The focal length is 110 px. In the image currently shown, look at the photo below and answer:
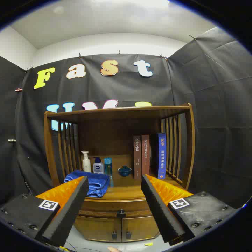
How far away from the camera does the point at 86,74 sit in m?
1.05

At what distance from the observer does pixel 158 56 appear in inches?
45.73

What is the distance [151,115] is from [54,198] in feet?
1.70

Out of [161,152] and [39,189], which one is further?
[39,189]

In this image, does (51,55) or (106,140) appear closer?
(106,140)

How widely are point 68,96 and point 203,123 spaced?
1291 millimetres

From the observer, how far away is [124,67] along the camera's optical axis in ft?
3.60

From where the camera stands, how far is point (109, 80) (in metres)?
1.06

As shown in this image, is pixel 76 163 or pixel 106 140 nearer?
pixel 76 163

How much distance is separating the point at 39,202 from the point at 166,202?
10.1cm

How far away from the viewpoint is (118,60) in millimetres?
1104

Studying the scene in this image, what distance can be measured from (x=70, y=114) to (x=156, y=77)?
3.480 feet

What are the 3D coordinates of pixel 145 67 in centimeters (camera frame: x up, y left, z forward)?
(75.3, -23.1, 111.8)

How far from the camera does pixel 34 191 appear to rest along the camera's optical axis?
2.720ft

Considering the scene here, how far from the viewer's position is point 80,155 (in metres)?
0.64

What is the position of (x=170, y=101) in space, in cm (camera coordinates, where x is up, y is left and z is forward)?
(28.9, -45.5, 108.6)

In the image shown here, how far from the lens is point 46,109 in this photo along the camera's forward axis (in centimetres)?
97.3

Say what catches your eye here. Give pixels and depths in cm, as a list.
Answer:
- brown wooden cabinet [119, 190]: 42.1 cm
- folded blue towel [92, 181]: 40.0 cm
- shallow wooden drawer [115, 206]: 32.9 cm
